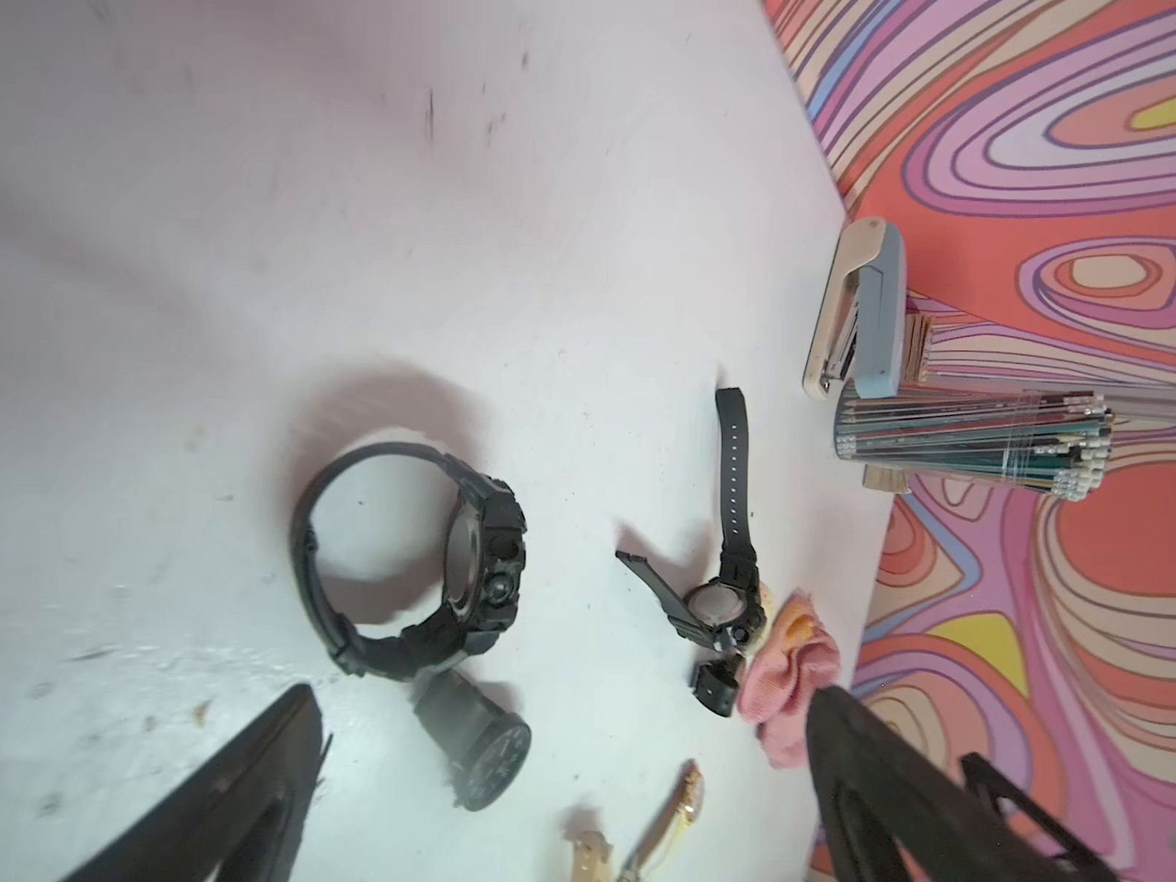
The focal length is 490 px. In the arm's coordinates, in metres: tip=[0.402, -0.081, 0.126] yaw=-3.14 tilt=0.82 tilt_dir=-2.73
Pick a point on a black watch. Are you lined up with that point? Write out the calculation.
Black watch: at (485, 553)
Going straight down, the gripper lands at: (339, 548)
Gap right in the image ≈ 0.029 m
Gap up in the image ≈ 0.004 m
Image right, in the arm's axes = (cos(yaw), sin(yaw)) = (cos(-3.14), sin(-3.14)) = (-1.000, -0.002)
Image up, in the arm's axes = (-sin(yaw), cos(yaw)) = (0.002, -1.000)
Move = gap right × image right + gap up × image up = 0.029 × (-1.000, -0.002) + 0.004 × (0.002, -1.000) = (-0.029, -0.004) m
Goal = tip + move = (0.402, -0.081) + (-0.029, -0.004) = (0.373, -0.085) m
Distance to move = √((-0.029)² + (-0.004)²) = 0.029 m
Lined up (within 0.02 m)? 0.029 ≥ 0.02, so no
